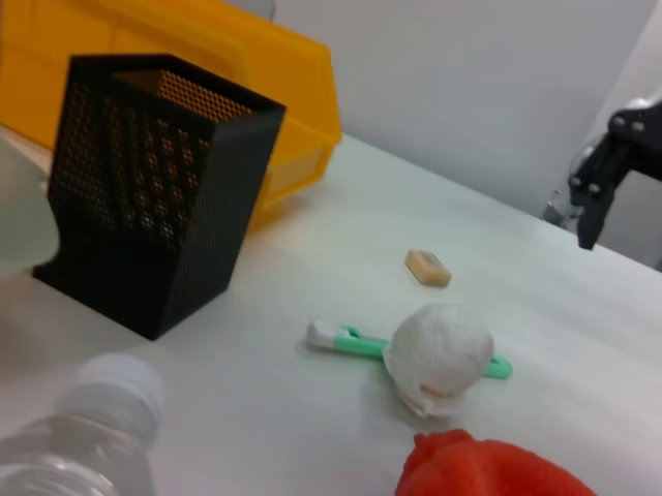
Between the tan eraser at pixel column 426, row 268 and the point at column 439, row 131, how far is it (centimeters)? Answer: 37.2 centimeters.
I'm trying to figure out if the point at column 431, row 121 or the point at column 535, row 355 is closer to the camera. Which? Answer: The point at column 535, row 355.
Tell me how far into the scene the tan eraser at pixel column 426, row 268 sits, measured from the camera. Measure in centimeters. Answer: 44.7 centimeters.
Less than 20 centimeters between the lens and the point at column 121, row 309? Answer: No.
Work out which of the point at column 644, row 273 and the point at column 439, row 131 is closer to the camera. Answer: The point at column 644, row 273.
What's farther from the viewpoint: the point at column 411, row 166 or the point at column 303, row 73? Answer: The point at column 411, row 166.
